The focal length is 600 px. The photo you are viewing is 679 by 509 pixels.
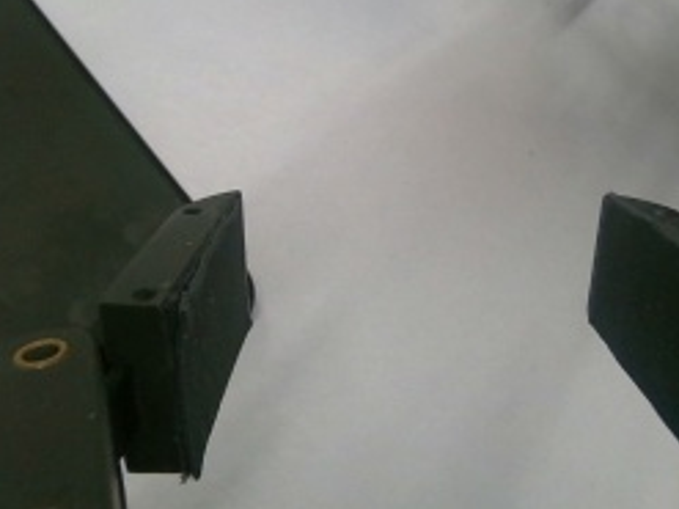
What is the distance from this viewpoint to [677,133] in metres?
0.300

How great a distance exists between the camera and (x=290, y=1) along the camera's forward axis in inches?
9.48

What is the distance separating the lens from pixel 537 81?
0.276m

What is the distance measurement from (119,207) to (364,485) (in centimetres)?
10.2

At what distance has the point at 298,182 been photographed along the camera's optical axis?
0.664ft

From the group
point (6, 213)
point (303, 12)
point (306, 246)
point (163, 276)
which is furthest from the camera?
point (303, 12)

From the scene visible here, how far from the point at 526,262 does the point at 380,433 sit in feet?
0.297

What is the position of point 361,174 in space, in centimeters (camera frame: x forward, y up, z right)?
(21.4, 2.9, 0.8)

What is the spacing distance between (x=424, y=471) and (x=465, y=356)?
0.132ft

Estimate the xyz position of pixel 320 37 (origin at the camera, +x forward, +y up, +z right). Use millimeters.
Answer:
(238, 88, -8)

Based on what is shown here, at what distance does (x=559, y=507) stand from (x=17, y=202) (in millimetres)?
179

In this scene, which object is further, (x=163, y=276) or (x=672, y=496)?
(x=672, y=496)

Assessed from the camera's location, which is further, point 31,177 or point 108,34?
point 108,34

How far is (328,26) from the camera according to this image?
9.54 inches

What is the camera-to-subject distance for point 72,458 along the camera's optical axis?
55 mm

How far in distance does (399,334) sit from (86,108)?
0.384 feet

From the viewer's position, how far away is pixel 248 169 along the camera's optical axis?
0.650 ft

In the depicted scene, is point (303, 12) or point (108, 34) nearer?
point (108, 34)

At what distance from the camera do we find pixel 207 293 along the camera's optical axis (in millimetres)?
83

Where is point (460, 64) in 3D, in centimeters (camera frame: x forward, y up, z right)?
(26.2, 8.5, 5.4)

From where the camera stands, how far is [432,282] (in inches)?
8.03

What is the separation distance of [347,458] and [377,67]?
0.153 m

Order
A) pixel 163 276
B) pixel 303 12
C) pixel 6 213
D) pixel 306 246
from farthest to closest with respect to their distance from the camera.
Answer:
1. pixel 303 12
2. pixel 306 246
3. pixel 6 213
4. pixel 163 276
